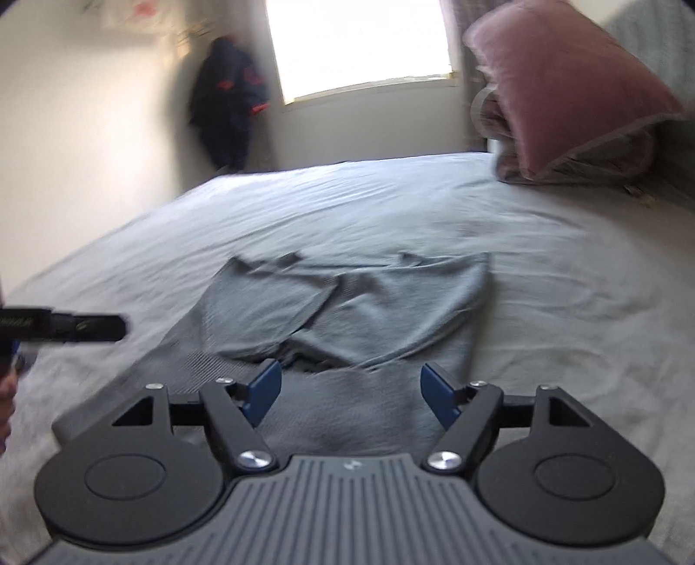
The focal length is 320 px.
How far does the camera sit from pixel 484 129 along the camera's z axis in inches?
28.06

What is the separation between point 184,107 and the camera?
1904 millimetres

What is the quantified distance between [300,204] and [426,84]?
1.74 meters

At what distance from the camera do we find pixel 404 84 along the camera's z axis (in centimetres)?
189.0

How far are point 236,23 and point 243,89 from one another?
73.1 cm

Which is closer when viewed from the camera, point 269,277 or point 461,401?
point 461,401

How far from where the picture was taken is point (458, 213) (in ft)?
1.65

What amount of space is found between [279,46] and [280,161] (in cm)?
99.3

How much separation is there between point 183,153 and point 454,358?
2.43 meters

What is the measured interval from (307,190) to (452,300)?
0.74 meters

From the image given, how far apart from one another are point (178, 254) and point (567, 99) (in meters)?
0.81

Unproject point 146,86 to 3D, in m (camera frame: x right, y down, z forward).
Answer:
(-1.390, -1.370, 1.524)

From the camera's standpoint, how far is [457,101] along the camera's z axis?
181.4 centimetres

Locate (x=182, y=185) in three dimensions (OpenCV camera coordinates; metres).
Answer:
(-1.222, -0.745, 2.014)

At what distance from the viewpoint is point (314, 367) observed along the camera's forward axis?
232mm

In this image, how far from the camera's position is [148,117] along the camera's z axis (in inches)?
63.67

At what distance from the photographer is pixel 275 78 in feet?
6.85

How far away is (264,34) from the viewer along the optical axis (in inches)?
74.62

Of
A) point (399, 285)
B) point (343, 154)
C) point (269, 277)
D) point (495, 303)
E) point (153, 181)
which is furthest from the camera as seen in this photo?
point (343, 154)

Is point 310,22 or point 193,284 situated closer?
point 193,284

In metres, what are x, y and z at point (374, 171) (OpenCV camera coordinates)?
(0.078, -0.397, 1.034)

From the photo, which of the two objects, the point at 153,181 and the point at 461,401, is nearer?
the point at 461,401

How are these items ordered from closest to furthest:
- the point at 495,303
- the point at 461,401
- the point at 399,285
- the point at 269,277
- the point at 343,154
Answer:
1. the point at 461,401
2. the point at 495,303
3. the point at 399,285
4. the point at 269,277
5. the point at 343,154
